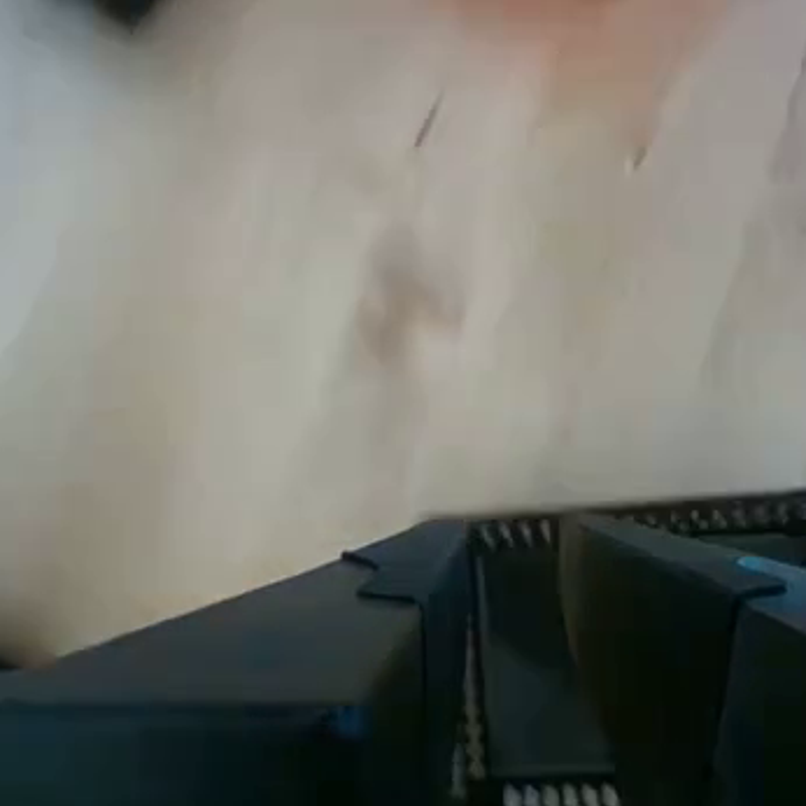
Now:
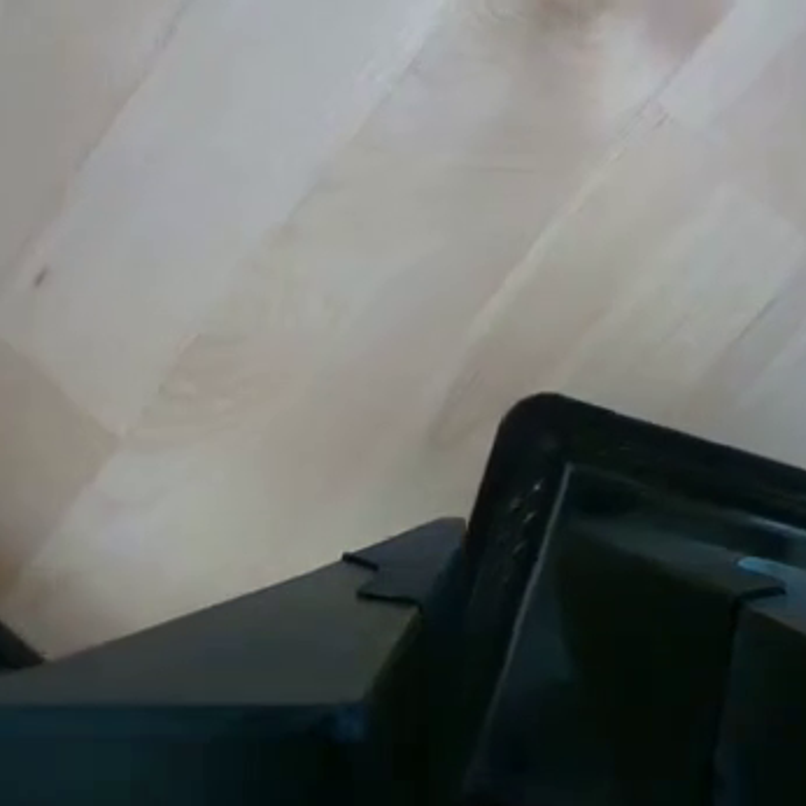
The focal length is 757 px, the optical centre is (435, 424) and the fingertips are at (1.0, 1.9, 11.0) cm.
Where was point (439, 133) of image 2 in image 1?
[346, 410]
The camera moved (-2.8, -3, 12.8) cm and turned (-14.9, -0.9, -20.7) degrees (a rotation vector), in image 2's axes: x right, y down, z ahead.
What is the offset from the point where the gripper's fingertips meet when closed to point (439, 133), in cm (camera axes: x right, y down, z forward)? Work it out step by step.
Match in image 1: (346, 410)
Lens distortion: small
Corrected for the turn = (346, 410) rotated by (14.9, 0.9, 20.7) degrees = (402, 182)
Shift in y = 182 − 133 = 49 px
Pixels from centre = 182 − 424 = -242 px
Depth = (focal length × move down − pixels from centre × move ahead) ÷ shift = (757 × (-3) − (-242) × 12.8) ÷ 49 = (-2271 − (-3097.6)) ÷ 49 = 826.6 ÷ 49 = 16.9 cm
Right of the camera = (x − centre x) × depth ÷ focal length = (439 − 435) × 16.9 ÷ 757 = 0.1 cm
Down from the camera = (y − centre y) × depth ÷ focal length = (133 − 424) × 16.9 ÷ 757 = -6.5 cm
From the fingertips = (right, down, depth) − fingertips = (0.1, -6.5, 16.9) − (1.0, 1.9, 11.0) = (-0.9, -8.4, 5.9) cm
Between the fingers? no
